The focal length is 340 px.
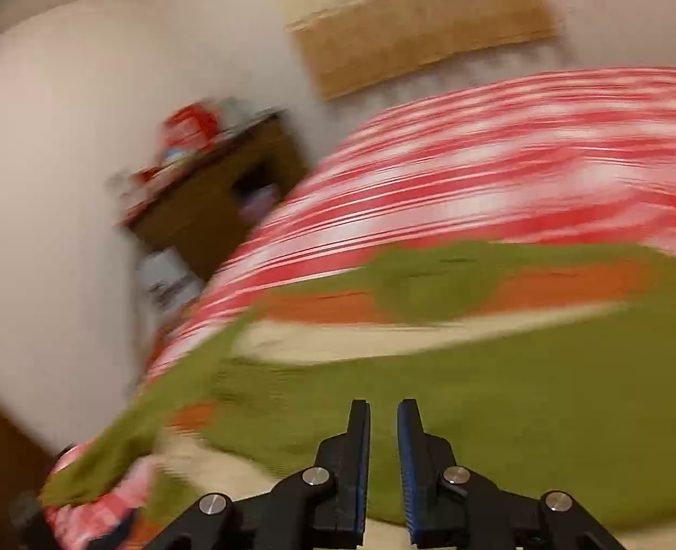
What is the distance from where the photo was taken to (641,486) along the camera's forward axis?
7.7cm

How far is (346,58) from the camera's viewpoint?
1.754m

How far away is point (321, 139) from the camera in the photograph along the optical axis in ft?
7.414

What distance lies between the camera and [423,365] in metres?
0.213

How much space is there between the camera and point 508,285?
0.759 ft

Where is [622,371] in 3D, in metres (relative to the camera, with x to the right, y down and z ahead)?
(0.157, 0.048, 0.130)

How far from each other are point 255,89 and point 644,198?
247.7 centimetres

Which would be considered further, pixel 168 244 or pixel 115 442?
pixel 168 244

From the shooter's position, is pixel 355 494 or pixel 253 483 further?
pixel 253 483

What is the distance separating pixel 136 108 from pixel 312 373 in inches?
94.67

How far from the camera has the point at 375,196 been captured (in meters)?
0.498

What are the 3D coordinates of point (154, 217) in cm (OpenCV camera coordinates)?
(-95.9, -32.6, 155.2)

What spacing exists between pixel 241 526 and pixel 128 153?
231.0 cm

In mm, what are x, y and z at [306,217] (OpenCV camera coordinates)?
(-54, -98, 562)

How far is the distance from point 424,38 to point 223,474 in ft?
6.718

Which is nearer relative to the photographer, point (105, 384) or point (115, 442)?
point (115, 442)

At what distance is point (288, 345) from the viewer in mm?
291

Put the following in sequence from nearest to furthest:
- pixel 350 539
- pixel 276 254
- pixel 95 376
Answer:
pixel 350 539, pixel 276 254, pixel 95 376

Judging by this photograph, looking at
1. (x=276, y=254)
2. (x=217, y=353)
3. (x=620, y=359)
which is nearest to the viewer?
(x=620, y=359)

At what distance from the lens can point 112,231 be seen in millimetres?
1625

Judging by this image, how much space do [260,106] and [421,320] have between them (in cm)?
244.0

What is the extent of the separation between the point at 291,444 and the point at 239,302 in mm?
259

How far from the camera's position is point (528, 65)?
1.425m
